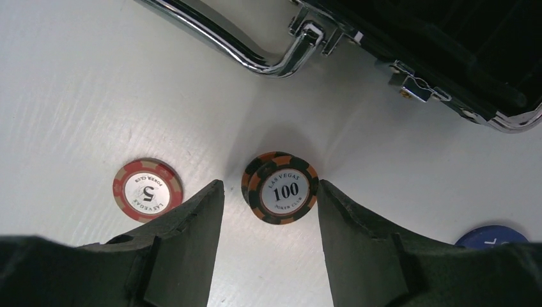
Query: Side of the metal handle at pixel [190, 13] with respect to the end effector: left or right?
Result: It's left for the metal handle at pixel [190, 13].
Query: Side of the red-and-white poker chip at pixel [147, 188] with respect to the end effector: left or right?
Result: It's left for the red-and-white poker chip at pixel [147, 188].
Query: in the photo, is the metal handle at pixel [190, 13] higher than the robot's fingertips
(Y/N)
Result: Y.
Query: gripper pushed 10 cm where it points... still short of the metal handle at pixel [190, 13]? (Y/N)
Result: N
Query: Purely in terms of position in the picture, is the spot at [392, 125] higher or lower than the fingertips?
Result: In the picture, the spot at [392, 125] appears higher than the fingertips.
